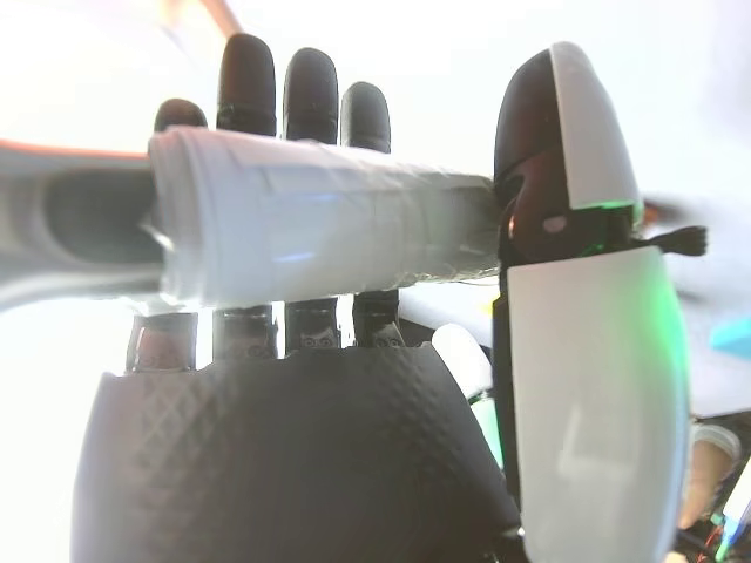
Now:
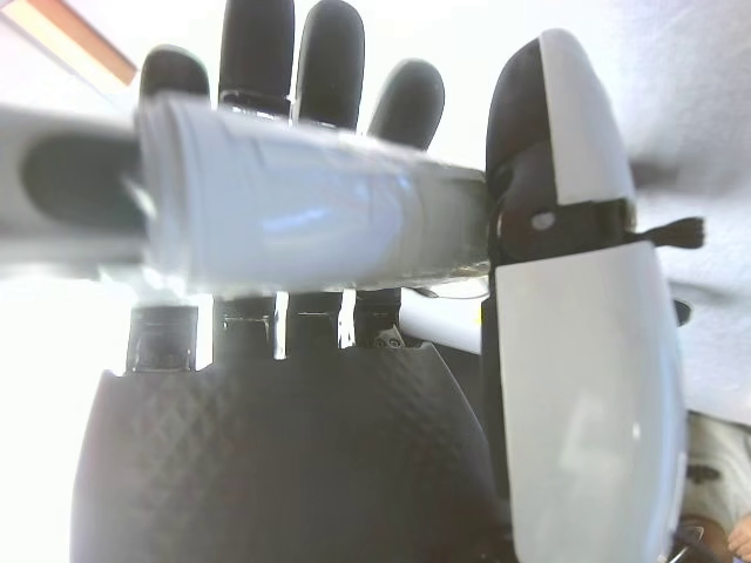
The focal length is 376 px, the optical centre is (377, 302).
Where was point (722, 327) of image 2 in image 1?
[688, 332]
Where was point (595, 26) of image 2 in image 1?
[675, 114]
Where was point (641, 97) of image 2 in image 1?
[688, 163]
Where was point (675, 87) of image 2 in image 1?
[713, 162]
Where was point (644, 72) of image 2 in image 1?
[696, 148]
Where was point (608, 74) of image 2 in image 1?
[671, 144]
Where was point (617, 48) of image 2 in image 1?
[684, 131]
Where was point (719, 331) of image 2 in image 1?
[686, 335]
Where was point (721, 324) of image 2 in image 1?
[688, 329]
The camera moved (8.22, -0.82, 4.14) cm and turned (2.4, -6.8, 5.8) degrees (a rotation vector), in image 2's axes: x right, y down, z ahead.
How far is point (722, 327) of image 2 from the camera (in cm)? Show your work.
Match in image 1: (688, 332)
Lens distortion: too large to triangulate
Depth by eye ≈ 26.4 cm
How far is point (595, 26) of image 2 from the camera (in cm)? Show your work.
Match in image 1: (675, 114)
Lens distortion: too large to triangulate
Depth by eye ≈ 11.6 cm
